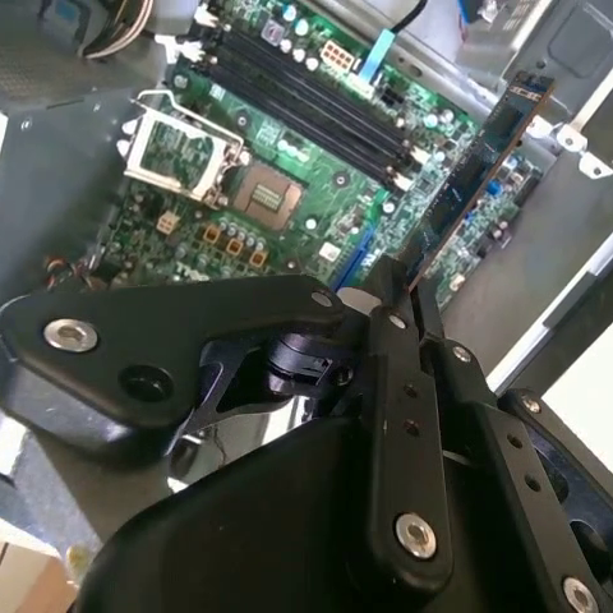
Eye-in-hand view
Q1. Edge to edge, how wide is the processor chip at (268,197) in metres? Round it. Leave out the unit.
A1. 0.04

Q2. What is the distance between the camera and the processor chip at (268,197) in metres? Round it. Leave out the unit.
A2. 0.36

